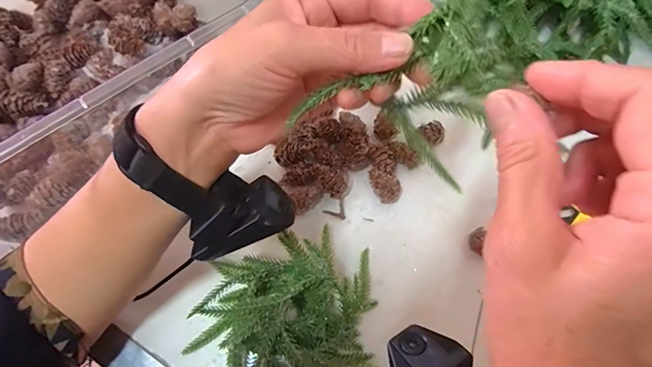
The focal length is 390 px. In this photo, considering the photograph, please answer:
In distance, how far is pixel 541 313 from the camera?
0.113 m

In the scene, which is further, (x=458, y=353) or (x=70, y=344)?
(x=70, y=344)

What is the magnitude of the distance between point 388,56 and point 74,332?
27.0cm

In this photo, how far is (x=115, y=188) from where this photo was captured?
0.224m

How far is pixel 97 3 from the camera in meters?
0.407

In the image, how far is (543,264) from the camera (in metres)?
0.117

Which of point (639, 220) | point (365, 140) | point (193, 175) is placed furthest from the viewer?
point (365, 140)

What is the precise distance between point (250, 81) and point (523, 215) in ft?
0.413

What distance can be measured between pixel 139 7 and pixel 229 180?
284mm

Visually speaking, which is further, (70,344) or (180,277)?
(180,277)

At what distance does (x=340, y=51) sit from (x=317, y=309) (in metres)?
0.208

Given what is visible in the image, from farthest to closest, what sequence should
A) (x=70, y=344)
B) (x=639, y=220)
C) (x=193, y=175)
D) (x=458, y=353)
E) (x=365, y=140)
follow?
(x=365, y=140), (x=70, y=344), (x=193, y=175), (x=458, y=353), (x=639, y=220)

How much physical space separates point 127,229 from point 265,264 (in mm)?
122

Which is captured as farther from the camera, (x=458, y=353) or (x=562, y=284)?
(x=458, y=353)

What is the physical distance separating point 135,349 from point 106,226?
150 mm

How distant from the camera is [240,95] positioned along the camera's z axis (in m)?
0.184

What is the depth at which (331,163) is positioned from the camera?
14.47 inches

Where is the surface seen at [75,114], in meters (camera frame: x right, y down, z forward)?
(-0.154, -0.042, 0.241)

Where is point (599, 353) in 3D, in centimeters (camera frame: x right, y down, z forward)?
(7.2, 4.5, 10.3)

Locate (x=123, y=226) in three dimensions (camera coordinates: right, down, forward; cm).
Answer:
(-11.7, 2.5, 22.7)

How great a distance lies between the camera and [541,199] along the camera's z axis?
0.126 metres

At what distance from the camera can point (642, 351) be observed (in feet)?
0.325

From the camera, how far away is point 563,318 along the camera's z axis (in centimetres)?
10.9
